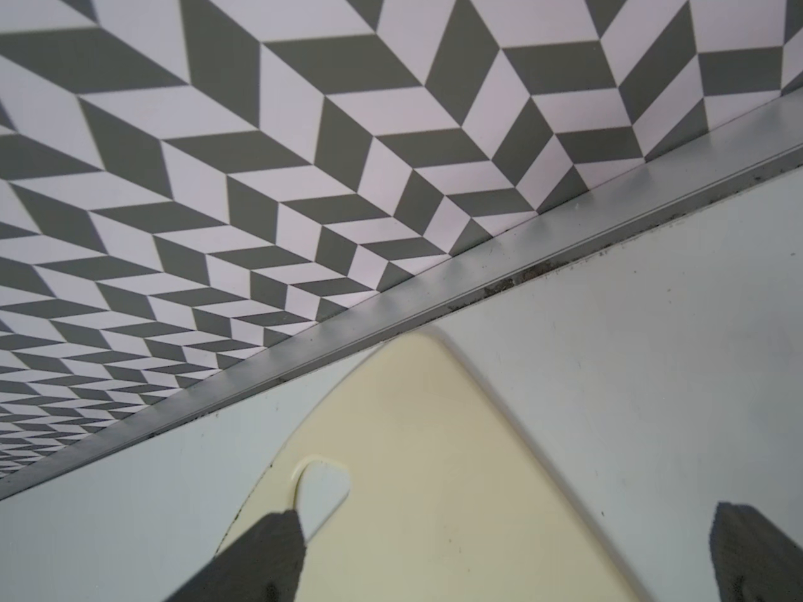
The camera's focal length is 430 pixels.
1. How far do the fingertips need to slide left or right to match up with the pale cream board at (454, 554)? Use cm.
left by 0.6 cm
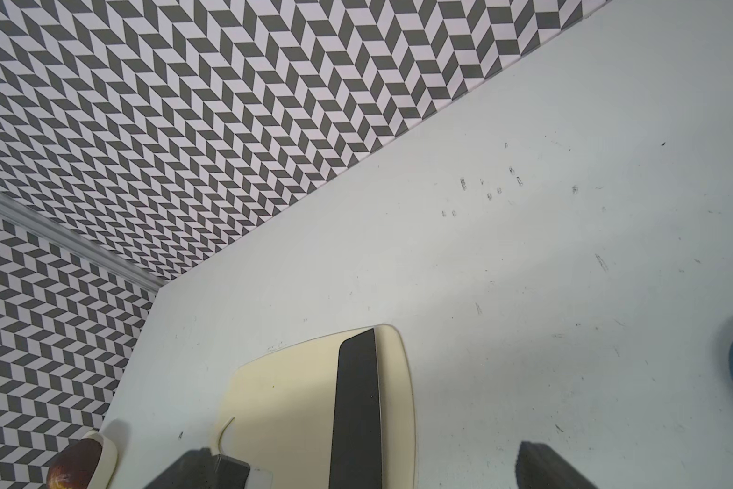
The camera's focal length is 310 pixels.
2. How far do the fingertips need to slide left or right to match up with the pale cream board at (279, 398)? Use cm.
left by 6.2 cm
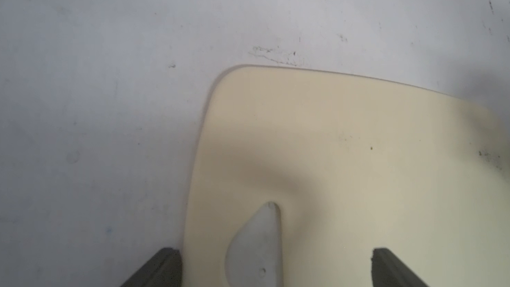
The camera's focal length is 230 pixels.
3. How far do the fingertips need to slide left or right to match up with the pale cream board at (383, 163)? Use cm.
right by 8.6 cm
